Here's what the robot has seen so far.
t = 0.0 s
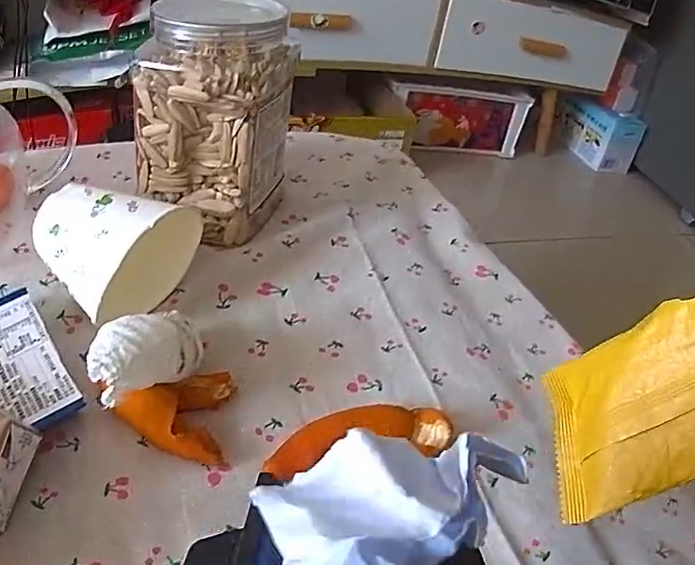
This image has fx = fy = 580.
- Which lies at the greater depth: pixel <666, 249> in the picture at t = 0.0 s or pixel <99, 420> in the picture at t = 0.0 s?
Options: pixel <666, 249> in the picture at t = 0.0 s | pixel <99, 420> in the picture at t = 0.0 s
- pixel <666, 249> in the picture at t = 0.0 s
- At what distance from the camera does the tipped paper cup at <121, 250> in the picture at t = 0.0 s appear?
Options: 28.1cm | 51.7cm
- 28.1cm
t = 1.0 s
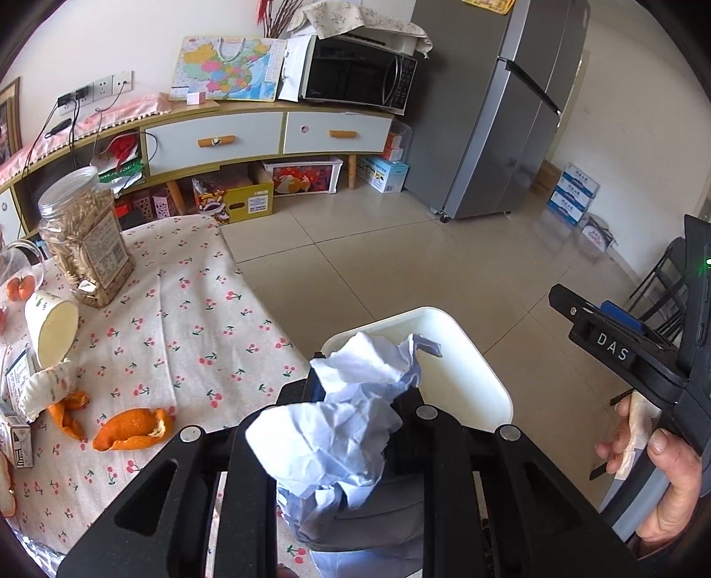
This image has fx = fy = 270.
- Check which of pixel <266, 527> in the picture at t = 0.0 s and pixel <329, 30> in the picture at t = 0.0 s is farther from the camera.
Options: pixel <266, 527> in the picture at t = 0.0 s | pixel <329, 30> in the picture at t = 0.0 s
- pixel <329, 30> in the picture at t = 0.0 s
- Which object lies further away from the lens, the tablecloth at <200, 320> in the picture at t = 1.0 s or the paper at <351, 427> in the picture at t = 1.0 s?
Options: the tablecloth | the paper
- the tablecloth
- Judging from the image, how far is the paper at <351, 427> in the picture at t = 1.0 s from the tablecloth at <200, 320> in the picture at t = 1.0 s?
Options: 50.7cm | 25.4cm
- 25.4cm
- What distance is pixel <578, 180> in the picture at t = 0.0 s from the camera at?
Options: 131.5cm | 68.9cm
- 131.5cm
